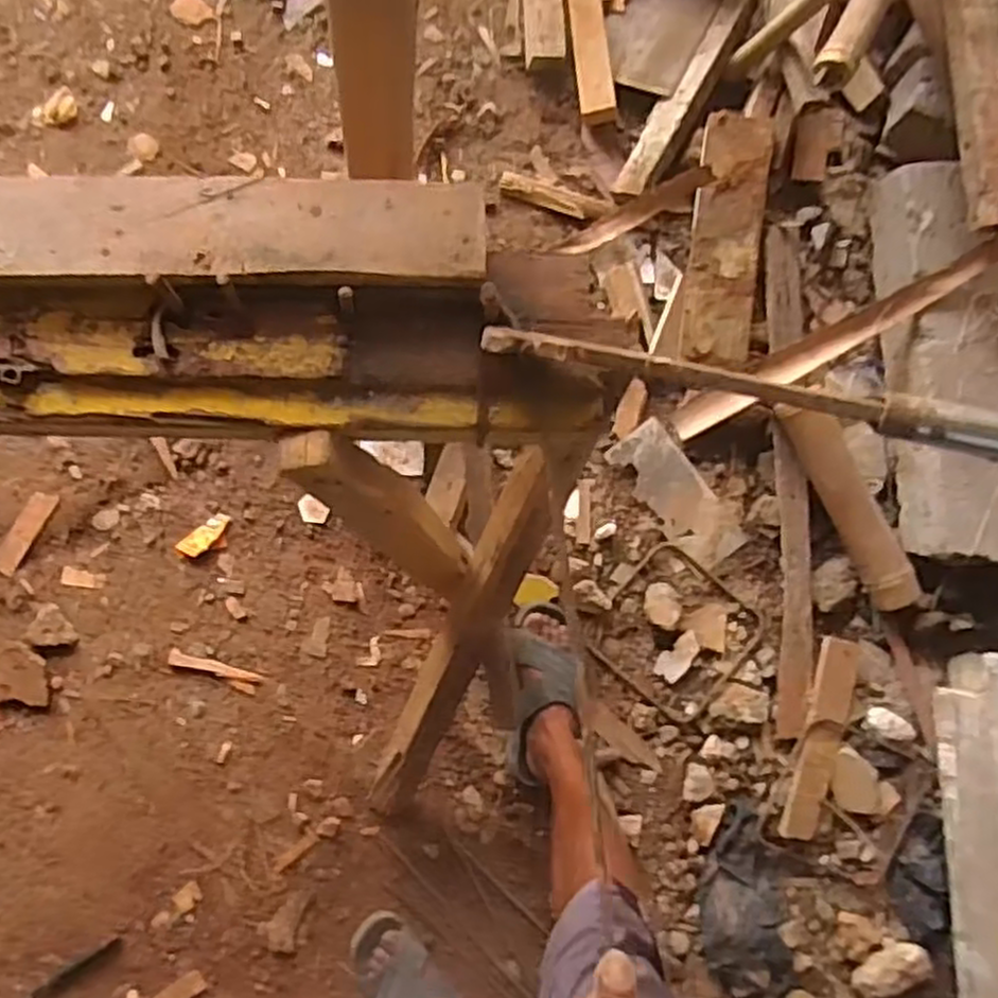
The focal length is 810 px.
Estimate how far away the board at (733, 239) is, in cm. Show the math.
Edge pixels: (741, 114), (709, 363)
Actual size: about 39.0 cm
Size in pixels = sqrt((741 - 709)^2 + (363 - 114)^2) = 251 px
Distance = focal length * actual size / size in pixels = 810 * 39.0 / 251 = 125.9 cm
